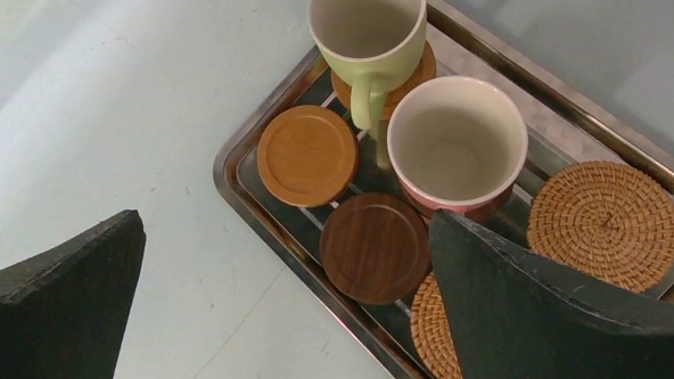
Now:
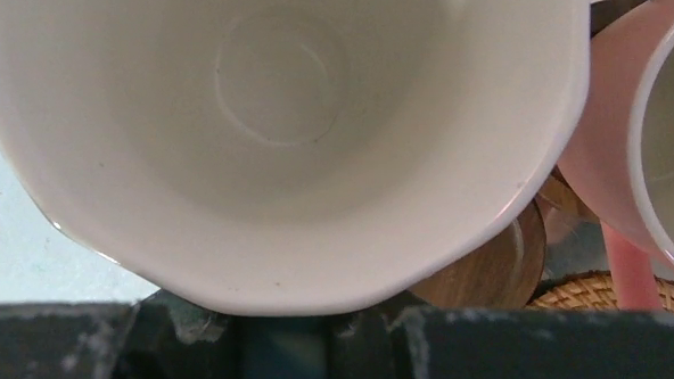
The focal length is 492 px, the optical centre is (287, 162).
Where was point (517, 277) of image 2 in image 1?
[418, 258]
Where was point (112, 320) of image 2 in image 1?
on the gripper
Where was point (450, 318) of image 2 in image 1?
on the gripper
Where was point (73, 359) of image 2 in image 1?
on the gripper
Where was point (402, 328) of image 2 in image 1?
on the gripper
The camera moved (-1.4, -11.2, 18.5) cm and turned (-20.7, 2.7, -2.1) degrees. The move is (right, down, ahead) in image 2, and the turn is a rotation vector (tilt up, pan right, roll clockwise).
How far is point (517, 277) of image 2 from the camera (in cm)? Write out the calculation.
In image 1: (418, 258)
Lens distortion: small
Without the rotation = (418, 258) rotated by (20.7, -2.7, 2.1) degrees = (392, 82)
Disparity in y = 82 - 277 = -195 px
Pixels from centre = 82 - 162 = -80 px
Depth = (focal length * move down - pixels from centre * move ahead) / disparity = (492 * (-11.2) - (-80) * 18.5) / (-195) = (-5510.4 - (-1480)) / (-195) = -4030.4 / (-195) = 20.7 cm
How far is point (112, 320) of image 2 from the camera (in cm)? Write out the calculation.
In image 1: it moves with the camera, so can't triangulate
Depth ~ 3.4 cm
